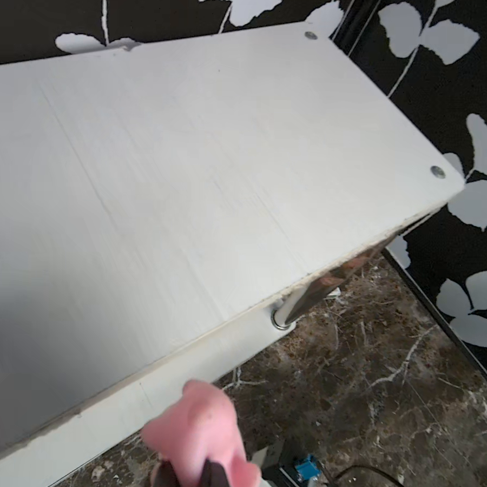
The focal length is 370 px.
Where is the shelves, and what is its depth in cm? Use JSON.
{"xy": [135, 170], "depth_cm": 21.1}
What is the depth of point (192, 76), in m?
0.264
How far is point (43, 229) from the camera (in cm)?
18.0
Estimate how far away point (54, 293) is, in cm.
16.7
